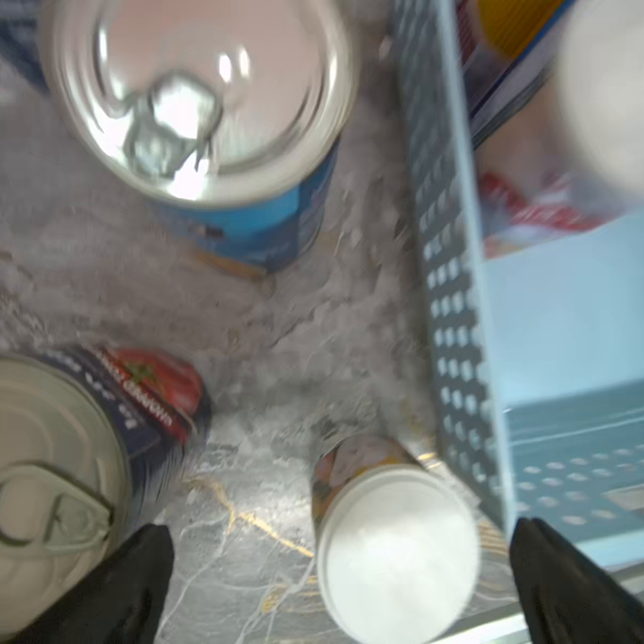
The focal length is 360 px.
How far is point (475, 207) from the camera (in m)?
0.139
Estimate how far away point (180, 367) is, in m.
0.188
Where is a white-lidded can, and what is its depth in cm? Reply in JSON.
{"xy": [395, 526], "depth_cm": 13.8}
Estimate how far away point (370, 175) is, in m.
0.220
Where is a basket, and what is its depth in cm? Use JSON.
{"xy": [631, 419], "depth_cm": 23.4}
